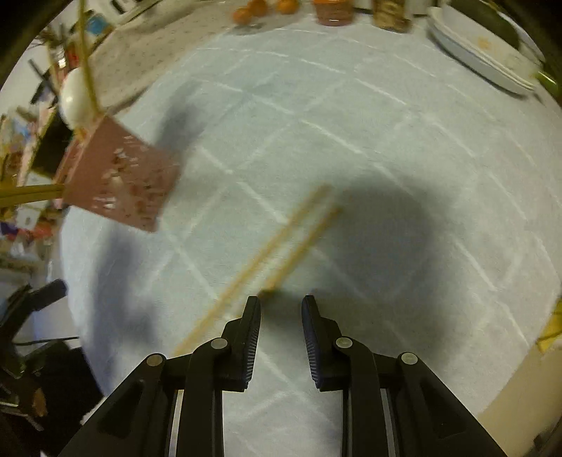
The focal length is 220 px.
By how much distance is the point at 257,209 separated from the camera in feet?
0.488

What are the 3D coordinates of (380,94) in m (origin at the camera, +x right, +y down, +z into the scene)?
(0.084, -0.130, 0.137)

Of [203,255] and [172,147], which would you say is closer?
[203,255]

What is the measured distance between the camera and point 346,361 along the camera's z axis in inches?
2.79

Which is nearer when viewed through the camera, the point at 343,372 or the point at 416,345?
the point at 343,372

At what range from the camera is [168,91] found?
0.226 meters

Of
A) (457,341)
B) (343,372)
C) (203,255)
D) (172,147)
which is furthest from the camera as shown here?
(172,147)

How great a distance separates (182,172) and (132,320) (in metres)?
0.154

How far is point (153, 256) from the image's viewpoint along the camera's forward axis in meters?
0.172

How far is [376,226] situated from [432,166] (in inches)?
2.60

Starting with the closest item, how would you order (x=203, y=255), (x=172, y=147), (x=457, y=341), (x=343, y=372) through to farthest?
(x=343, y=372) < (x=457, y=341) < (x=203, y=255) < (x=172, y=147)

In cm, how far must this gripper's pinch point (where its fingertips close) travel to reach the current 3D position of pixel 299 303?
0.9

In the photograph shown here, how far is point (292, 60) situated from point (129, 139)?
18.2cm

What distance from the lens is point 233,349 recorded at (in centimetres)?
7.6

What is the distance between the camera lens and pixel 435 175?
0.384ft

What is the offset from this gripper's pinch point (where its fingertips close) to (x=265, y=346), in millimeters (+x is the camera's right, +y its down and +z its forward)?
(-12, 28, 2)

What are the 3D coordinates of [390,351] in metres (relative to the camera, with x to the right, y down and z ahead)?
(0.066, 0.063, 0.109)

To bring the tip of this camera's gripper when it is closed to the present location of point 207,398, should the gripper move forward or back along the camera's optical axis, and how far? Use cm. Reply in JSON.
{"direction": "back", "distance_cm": 7.9}

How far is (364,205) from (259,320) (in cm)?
9.6

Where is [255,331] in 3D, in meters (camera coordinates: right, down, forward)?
(-0.014, 0.043, 0.106)

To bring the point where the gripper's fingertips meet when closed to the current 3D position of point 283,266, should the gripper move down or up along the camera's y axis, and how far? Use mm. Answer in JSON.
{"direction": "up", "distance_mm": 24}

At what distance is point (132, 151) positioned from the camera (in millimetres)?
126

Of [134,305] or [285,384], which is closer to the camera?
[285,384]

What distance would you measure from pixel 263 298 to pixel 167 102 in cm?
28.6

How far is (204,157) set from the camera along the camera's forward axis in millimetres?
173

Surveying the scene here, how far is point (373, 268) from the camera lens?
0.121 m

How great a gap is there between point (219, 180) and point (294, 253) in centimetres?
8.6
